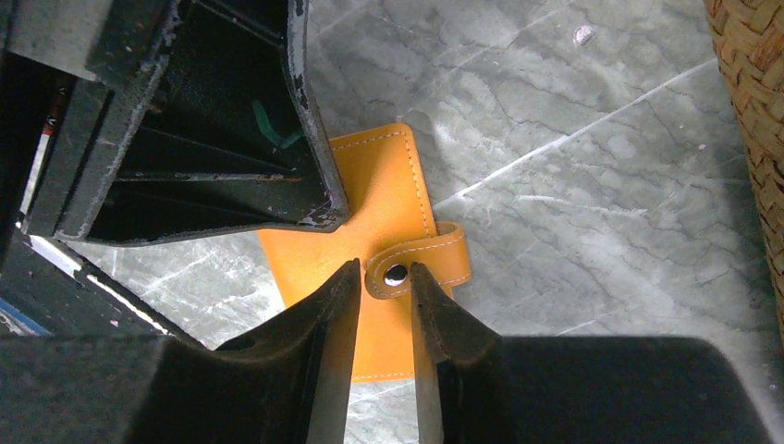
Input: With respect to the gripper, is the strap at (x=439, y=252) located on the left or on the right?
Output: The strap at (x=439, y=252)? right.
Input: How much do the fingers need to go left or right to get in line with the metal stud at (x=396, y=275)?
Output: 5 millimetres right, roughly.
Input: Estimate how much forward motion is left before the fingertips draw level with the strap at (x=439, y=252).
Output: 5 millimetres ahead.
